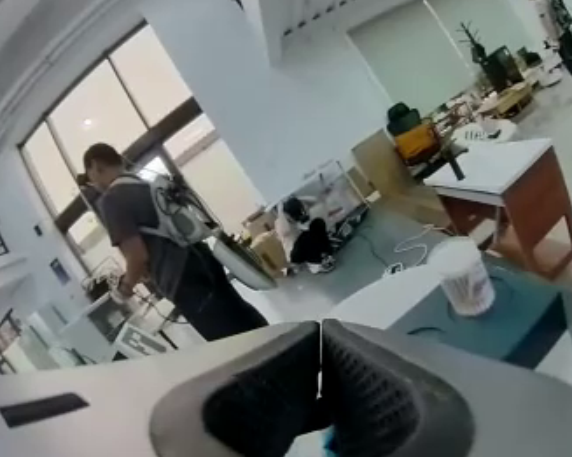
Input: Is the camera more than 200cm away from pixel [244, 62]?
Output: Yep
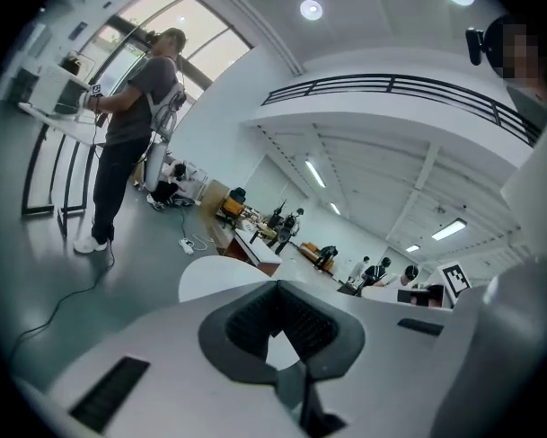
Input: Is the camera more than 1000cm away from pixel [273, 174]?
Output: Nope
